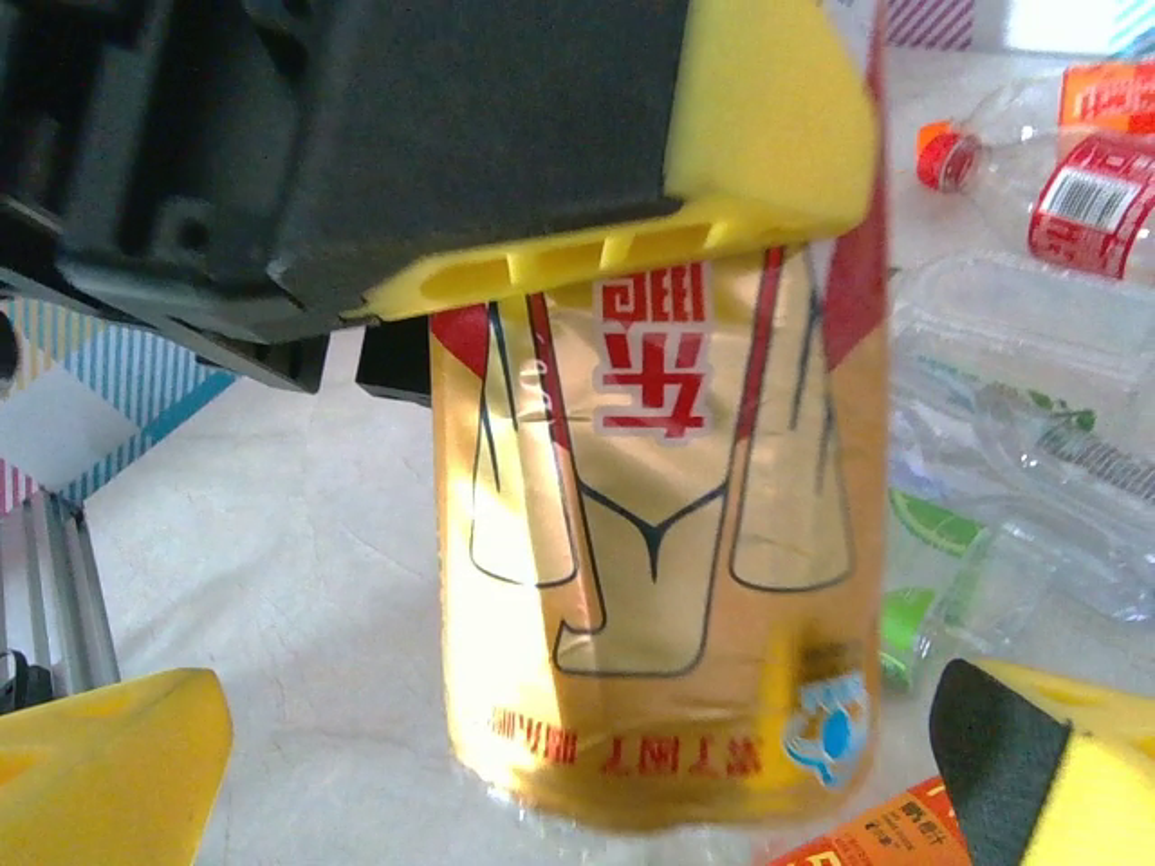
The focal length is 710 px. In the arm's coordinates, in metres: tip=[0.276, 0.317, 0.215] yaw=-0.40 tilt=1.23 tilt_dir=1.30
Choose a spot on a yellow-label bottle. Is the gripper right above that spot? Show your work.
Yellow-label bottle: at (659, 543)
Spot straight below the gripper: (580, 702)
Error right in the picture ≈ 0.016 m
Error up in the picture ≈ 0.011 m
Picture right, in the arm's axes = (cos(yaw), sin(yaw)) = (cos(-0.40), sin(-0.40)) = (0.921, -0.389)
Picture up, in the arm's axes = (-sin(yaw), cos(yaw)) = (0.389, 0.921)
Move = error right × picture right + error up × picture up = 0.016 × (0.921, -0.389) + 0.011 × (0.389, 0.921) = (0.019, 0.004) m
Target = tip + move = (0.276, 0.317) + (0.019, 0.004) = (0.295, 0.321) m
Distance to move = √(0.019² + 0.004²) = 0.019 m
Lined up (within 0.02 m)? 0.019 < 0.02, so yes
